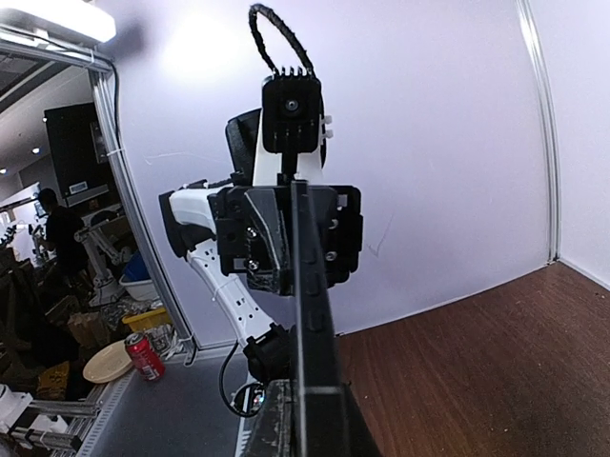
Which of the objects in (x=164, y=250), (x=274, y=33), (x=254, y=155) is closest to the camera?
(x=254, y=155)

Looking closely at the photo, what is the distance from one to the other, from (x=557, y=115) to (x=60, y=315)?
13.242 ft

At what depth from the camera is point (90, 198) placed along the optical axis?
68.3 cm

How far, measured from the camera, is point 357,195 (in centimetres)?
22.8

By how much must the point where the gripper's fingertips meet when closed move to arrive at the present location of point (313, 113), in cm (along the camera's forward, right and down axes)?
(9.9, 0.0, -12.4)

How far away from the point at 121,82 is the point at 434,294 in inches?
34.46

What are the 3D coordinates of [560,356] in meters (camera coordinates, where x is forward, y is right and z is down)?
(0.420, 0.445, 0.231)

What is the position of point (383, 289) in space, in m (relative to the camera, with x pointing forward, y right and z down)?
(0.735, 0.173, 0.149)

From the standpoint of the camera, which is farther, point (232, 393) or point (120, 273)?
point (120, 273)

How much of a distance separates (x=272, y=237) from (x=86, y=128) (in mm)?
782

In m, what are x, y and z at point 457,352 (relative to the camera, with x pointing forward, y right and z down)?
(0.538, 0.281, 0.240)

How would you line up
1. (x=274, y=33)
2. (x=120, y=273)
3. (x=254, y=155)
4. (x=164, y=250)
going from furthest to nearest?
(x=120, y=273) > (x=164, y=250) > (x=274, y=33) > (x=254, y=155)

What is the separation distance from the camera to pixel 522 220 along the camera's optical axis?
28.17 inches

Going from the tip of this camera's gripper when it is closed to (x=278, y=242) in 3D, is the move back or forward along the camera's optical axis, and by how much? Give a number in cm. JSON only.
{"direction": "forward", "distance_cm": 6.7}

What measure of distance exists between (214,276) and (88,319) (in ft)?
8.892

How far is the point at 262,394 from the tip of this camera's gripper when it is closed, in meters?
0.554

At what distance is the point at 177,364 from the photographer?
713 mm

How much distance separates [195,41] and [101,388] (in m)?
0.860

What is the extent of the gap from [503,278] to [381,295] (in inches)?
13.92

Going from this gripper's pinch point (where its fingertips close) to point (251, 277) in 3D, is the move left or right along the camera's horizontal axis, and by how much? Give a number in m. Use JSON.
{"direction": "left", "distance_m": 0.039}

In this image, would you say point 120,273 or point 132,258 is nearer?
point 132,258

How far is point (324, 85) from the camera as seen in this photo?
60.6 centimetres

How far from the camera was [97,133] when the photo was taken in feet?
2.256

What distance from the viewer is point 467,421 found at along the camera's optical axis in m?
0.388

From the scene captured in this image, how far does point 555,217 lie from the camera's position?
2.308 feet

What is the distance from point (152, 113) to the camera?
59.0 centimetres

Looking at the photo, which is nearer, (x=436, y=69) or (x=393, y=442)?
(x=393, y=442)
